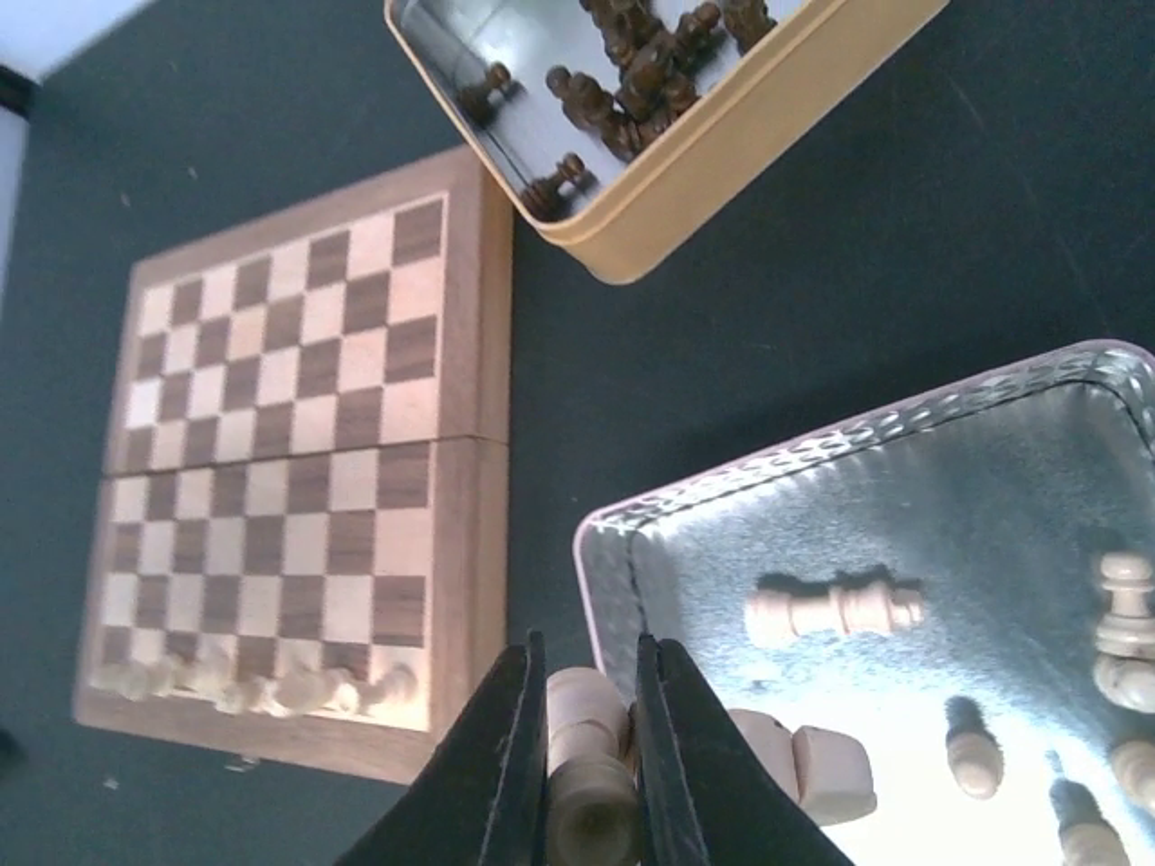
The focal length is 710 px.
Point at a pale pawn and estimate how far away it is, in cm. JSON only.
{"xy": [879, 608], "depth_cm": 23.2}
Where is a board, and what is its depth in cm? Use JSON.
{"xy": [302, 509], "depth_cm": 34.5}
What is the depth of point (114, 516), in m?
0.42
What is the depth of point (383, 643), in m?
0.31
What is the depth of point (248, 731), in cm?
33.8
